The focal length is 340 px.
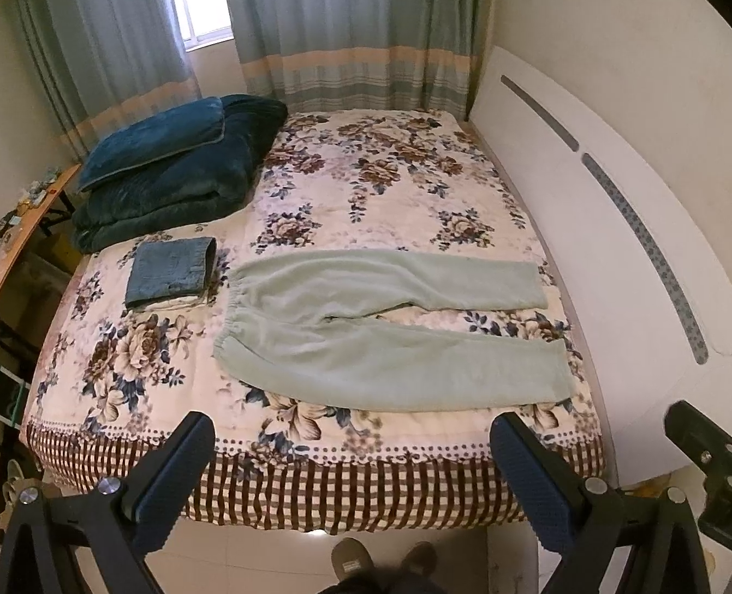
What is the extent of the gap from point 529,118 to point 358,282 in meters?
1.038

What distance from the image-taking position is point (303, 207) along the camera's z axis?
3.769ft

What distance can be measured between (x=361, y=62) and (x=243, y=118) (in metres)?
0.808

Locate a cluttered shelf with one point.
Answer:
[5,251]

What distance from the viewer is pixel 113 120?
1.477 m

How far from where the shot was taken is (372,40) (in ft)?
4.691

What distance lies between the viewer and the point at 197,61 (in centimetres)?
146.7

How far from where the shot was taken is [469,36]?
1.336m

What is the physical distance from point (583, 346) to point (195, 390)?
1.090m

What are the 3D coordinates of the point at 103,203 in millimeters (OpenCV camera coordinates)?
(-1056, -398, 998)

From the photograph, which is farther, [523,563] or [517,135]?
[517,135]

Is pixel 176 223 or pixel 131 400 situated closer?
pixel 131 400

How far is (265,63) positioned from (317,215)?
1.212 m

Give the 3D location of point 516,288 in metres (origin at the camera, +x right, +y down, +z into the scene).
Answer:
(0.448, -0.029, 0.921)

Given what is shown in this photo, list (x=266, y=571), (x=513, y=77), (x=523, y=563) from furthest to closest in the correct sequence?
(x=513, y=77) > (x=266, y=571) > (x=523, y=563)

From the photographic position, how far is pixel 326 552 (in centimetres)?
89.9

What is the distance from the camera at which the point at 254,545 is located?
895 mm

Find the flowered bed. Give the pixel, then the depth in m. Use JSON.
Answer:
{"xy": [141, 420], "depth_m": 0.678}

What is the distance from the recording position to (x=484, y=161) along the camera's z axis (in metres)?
1.350
